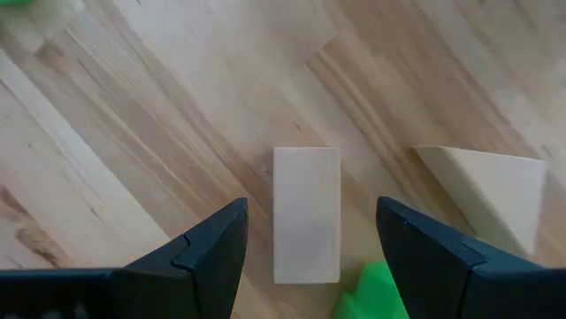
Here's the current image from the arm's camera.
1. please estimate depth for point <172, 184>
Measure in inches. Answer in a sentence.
In this image, the depth of point <172, 184> is roughly 5.6 inches.
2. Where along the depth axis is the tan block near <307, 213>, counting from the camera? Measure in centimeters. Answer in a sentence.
The tan block near <307, 213> appears at a camera distance of 14.6 centimeters.
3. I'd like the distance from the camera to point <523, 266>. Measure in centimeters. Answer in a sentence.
Seen from the camera, point <523, 266> lies at a depth of 5.8 centimeters.
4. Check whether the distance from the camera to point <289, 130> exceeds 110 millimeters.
Yes.
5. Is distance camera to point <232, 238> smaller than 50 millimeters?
No.
